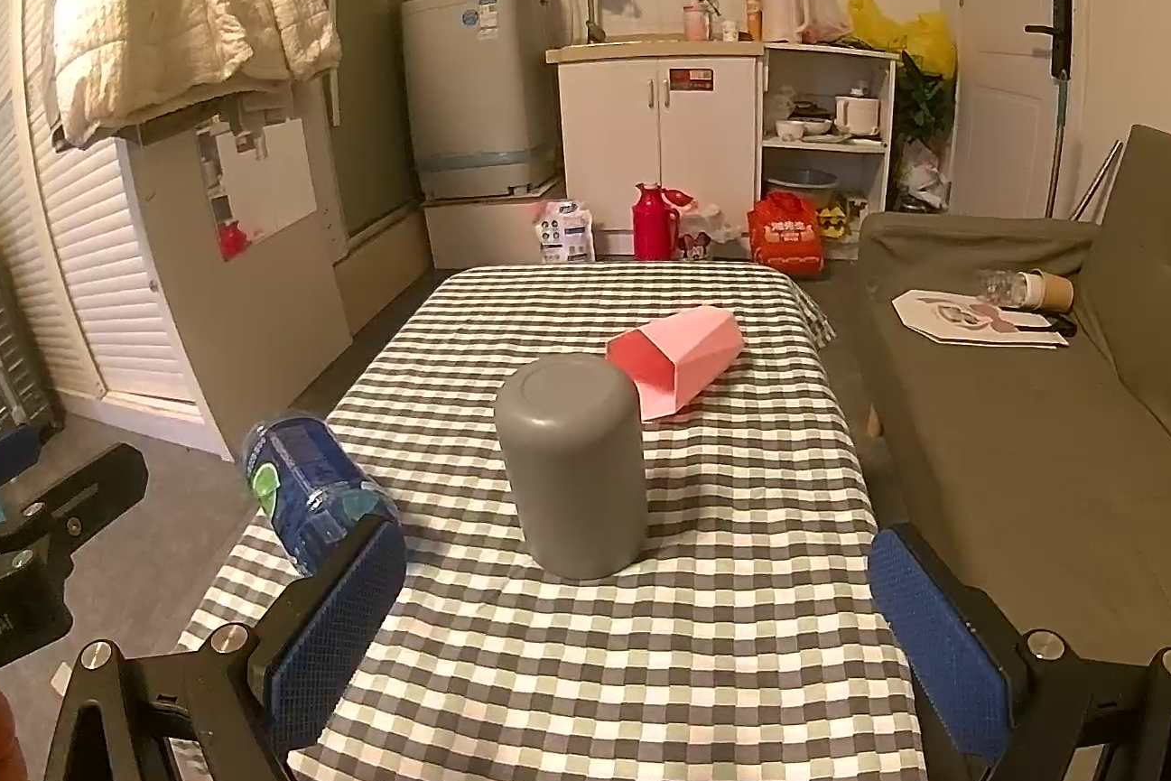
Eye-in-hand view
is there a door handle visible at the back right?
Yes, there's a black handle on the white door.
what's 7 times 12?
84
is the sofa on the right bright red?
No, the sofa is a dull olive-brown.
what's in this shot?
A gripper's view of a room with a checked cloth holding a grey cylinder, a pink faceted container and a blue bottle, with a sofa on the right and white cabinets at the back.
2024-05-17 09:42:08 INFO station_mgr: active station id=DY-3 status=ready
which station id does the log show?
The station id is DY-3.
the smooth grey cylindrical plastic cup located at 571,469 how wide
66 mm.
